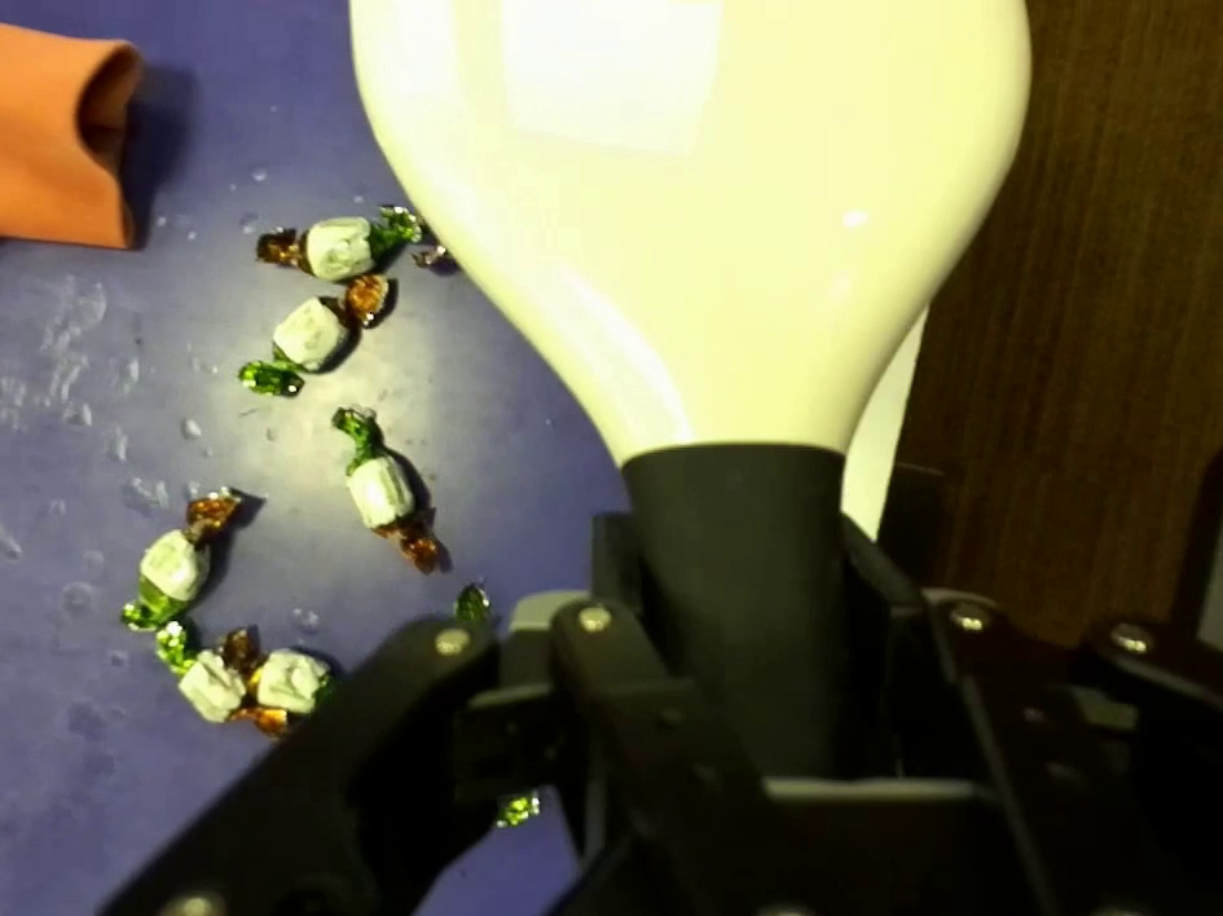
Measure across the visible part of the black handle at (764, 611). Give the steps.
Real size ≈ 2.7 cm
Opposite edges: (666, 621), (846, 604)
Size in the image = √((846 - 666)² + (621 - 604)²) = 181 px
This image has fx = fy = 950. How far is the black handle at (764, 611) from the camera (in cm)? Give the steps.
Distance from the camera = focal length · real size / size in the image = 950 · 2.7 / 181 = 14.2 cm
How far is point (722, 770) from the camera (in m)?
0.089
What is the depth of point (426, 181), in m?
0.150
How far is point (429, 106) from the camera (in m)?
0.146
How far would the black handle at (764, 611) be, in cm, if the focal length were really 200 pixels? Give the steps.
Distance from the camera = focal length · real size / size in the image = 200 · 2.7 / 181 = 3.0 cm
